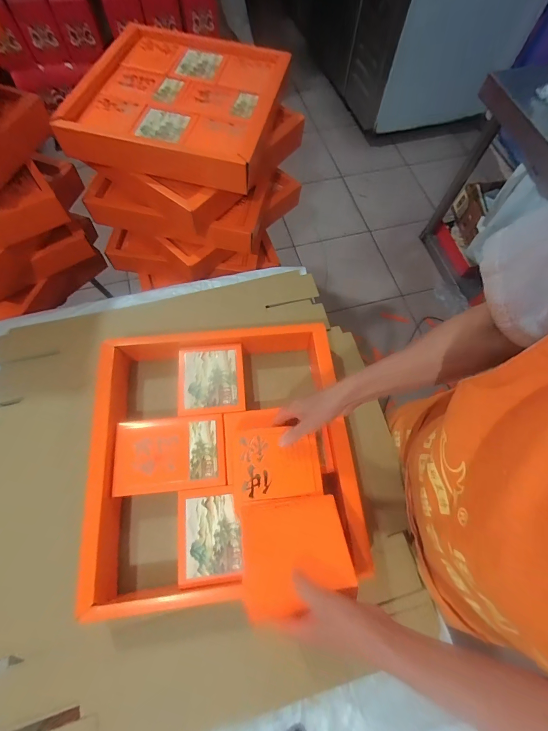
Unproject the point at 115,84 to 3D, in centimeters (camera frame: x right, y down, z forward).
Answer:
(-33.5, -59.3, 69.4)

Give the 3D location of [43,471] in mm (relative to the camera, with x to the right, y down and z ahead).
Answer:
(-403, 186, 574)

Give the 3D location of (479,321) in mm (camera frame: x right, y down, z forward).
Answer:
(230, -49, 367)

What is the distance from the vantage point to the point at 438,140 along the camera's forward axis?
2.048 m

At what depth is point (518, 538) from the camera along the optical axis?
0.206 meters

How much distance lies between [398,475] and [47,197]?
86.4 cm

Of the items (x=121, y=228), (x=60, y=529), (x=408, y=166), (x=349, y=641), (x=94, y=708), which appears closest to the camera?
(x=349, y=641)

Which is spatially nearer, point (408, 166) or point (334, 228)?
point (334, 228)

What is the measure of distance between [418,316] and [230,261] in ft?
3.346

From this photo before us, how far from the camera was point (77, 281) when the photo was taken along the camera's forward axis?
97.2 centimetres

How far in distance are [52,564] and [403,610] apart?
0.554m

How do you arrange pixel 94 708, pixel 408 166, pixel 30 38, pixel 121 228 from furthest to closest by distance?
pixel 408 166
pixel 30 38
pixel 121 228
pixel 94 708

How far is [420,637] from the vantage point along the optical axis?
1.008 ft

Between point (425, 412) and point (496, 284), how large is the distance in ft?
0.719

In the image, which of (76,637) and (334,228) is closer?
(76,637)

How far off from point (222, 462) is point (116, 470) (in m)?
0.163

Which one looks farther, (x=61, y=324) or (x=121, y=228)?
(x=121, y=228)

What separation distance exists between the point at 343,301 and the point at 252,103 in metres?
0.940

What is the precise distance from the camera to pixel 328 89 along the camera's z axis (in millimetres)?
2048

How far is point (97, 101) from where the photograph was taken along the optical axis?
0.683 meters

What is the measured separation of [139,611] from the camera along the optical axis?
1.395ft

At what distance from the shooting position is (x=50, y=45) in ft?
4.893

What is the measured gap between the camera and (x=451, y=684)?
27.9cm
